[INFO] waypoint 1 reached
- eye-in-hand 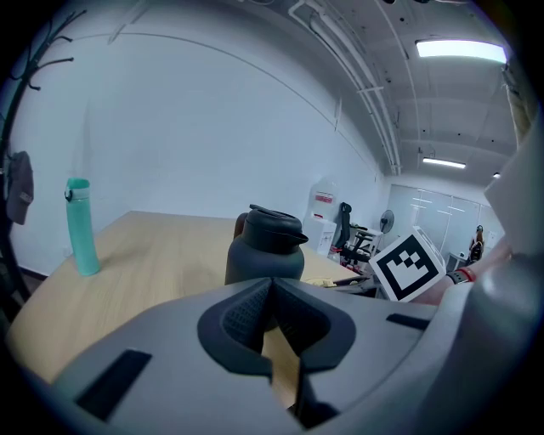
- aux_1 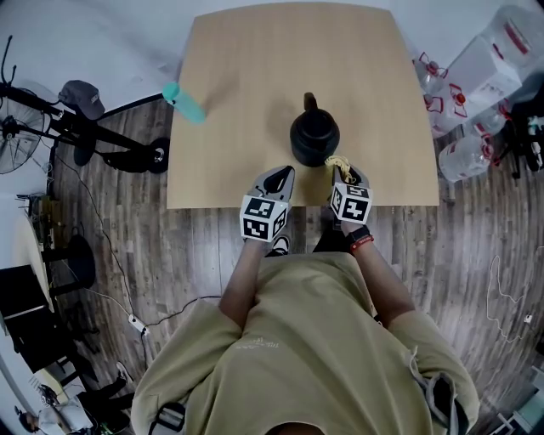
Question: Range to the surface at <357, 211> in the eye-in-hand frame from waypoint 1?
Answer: 101.5 in or so.

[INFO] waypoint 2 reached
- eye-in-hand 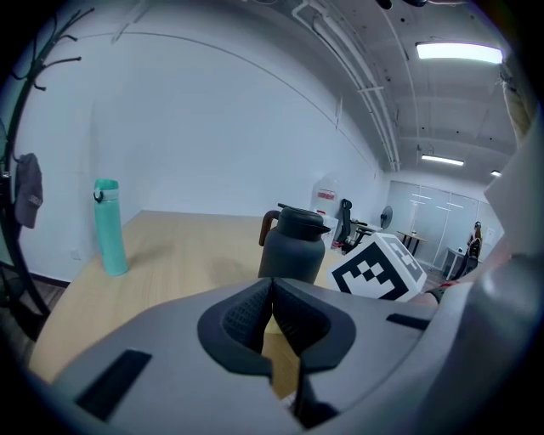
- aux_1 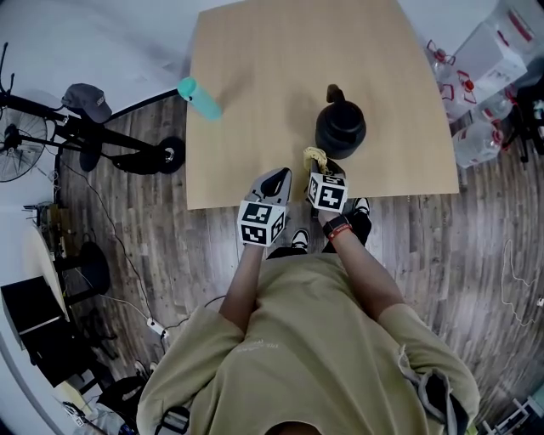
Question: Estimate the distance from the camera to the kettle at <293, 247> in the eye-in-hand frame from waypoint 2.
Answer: 9.8 in, roughly.

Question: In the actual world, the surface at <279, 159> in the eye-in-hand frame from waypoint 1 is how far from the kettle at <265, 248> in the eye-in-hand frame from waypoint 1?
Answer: About 47.4 in, straight-line.

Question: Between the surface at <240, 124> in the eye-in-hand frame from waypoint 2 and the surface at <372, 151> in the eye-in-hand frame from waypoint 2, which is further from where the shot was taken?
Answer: the surface at <372, 151> in the eye-in-hand frame from waypoint 2

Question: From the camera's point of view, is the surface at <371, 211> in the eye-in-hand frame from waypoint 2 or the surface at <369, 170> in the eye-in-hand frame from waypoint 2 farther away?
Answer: My answer is the surface at <371, 211> in the eye-in-hand frame from waypoint 2.

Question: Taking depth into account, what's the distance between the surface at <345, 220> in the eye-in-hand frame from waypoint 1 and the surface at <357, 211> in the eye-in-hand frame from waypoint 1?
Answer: My estimate is 31.6 in.

